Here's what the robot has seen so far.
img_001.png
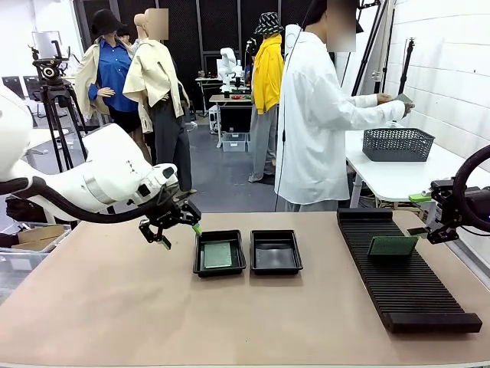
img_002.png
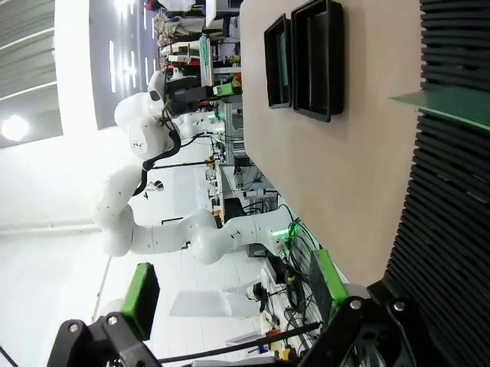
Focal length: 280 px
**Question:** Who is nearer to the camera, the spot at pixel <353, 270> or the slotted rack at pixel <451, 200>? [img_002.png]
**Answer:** The slotted rack at pixel <451, 200>

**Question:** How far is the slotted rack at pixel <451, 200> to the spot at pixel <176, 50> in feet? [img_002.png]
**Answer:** Approx. 12.6 feet

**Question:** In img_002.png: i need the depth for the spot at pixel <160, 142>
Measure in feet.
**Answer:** Approx. 2.2 feet

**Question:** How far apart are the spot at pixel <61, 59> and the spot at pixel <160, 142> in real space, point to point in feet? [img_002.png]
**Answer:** Approx. 13.2 feet

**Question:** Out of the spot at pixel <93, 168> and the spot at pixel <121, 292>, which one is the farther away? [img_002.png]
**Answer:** The spot at pixel <93, 168>

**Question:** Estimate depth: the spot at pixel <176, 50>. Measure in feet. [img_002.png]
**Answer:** Approx. 10.9 feet

